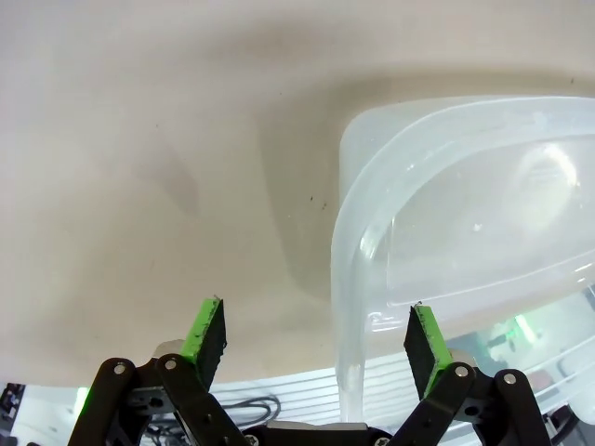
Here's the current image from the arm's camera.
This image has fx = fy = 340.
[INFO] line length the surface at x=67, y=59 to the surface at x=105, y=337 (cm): 19.7
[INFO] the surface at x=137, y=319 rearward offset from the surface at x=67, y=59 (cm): 9.0
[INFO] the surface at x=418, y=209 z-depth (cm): 18.7
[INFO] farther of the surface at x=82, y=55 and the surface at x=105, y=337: surface at x=105, y=337
